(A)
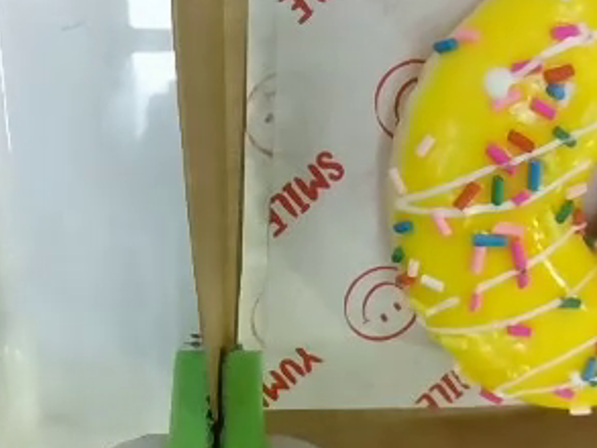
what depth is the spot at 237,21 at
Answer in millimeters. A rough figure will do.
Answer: 143
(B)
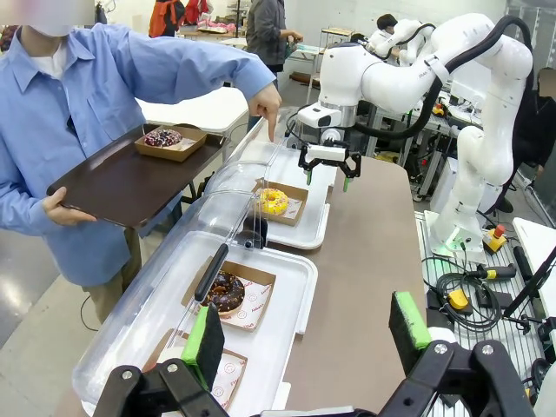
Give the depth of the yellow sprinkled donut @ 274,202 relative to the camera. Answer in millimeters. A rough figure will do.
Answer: 780
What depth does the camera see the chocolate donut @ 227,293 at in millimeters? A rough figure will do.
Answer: 551
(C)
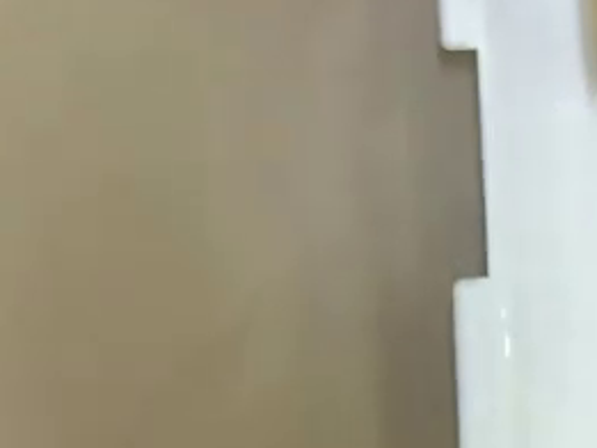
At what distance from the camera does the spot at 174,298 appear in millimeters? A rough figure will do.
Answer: 388
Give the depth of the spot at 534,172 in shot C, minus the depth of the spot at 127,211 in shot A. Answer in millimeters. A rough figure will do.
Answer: 201
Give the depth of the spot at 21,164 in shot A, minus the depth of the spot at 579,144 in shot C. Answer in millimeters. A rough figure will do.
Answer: -205
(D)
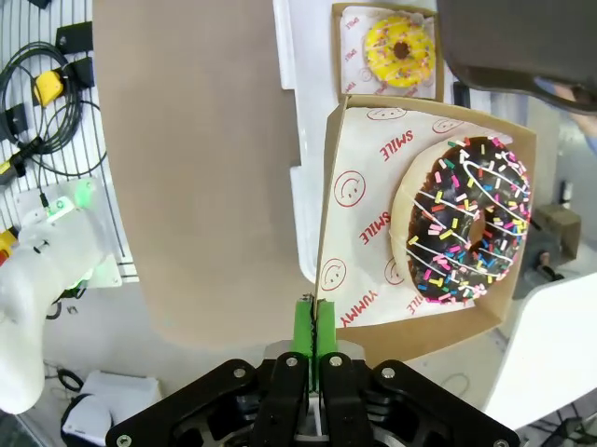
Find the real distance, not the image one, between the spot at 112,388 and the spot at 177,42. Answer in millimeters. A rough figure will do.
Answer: 2035
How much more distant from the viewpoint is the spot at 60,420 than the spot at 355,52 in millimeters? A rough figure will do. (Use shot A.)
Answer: 24
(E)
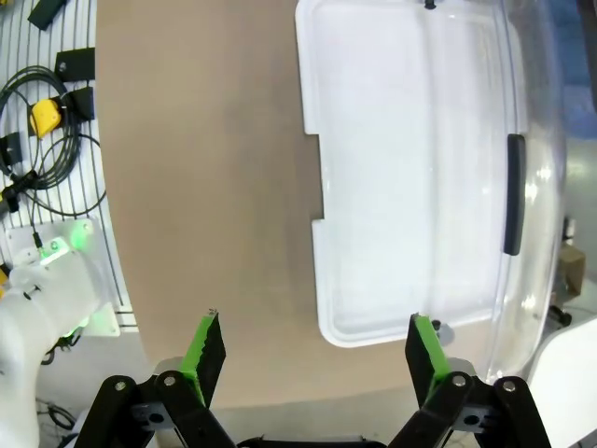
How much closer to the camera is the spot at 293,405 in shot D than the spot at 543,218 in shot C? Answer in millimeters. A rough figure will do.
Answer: 273
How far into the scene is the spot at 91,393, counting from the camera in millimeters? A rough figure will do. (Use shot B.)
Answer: 361
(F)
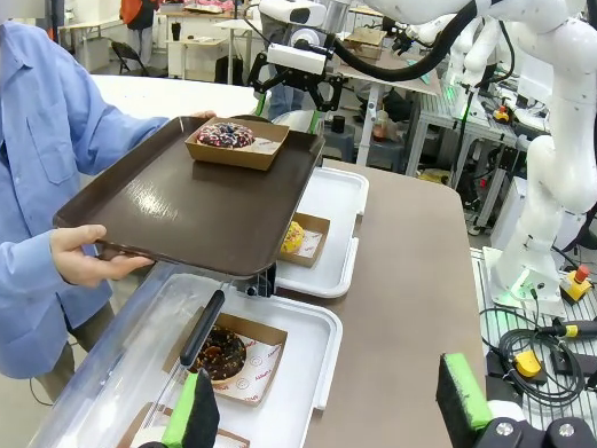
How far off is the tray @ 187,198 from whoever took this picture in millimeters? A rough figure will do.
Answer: 558
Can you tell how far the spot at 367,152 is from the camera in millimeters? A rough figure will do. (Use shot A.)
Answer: 157
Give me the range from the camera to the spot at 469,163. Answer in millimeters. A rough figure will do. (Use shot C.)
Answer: 372
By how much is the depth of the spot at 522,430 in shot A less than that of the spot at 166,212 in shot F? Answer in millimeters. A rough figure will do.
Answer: 357
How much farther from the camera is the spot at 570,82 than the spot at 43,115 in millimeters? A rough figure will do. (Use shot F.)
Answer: 126
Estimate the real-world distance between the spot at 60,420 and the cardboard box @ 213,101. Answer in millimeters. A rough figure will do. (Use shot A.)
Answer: 91
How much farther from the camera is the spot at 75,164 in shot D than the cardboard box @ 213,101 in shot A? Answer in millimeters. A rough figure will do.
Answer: 424
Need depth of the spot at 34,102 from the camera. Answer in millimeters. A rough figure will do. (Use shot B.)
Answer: 415
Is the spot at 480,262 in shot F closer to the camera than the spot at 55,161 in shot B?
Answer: Nope
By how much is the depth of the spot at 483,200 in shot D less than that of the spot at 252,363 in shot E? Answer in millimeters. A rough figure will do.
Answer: 328
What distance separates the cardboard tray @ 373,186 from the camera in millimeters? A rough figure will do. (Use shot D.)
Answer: 168
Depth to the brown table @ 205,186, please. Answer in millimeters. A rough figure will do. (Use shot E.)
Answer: 402
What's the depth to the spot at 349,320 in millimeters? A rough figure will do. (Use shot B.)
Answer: 571
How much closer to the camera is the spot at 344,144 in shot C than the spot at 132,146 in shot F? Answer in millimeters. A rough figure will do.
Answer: 279
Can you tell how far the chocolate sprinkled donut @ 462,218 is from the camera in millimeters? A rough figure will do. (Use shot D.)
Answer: 157
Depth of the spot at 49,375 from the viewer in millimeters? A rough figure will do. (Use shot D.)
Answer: 1792
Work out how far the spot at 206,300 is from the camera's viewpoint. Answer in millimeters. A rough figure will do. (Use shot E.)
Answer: 447
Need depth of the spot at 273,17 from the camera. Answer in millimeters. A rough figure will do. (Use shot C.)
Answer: 384
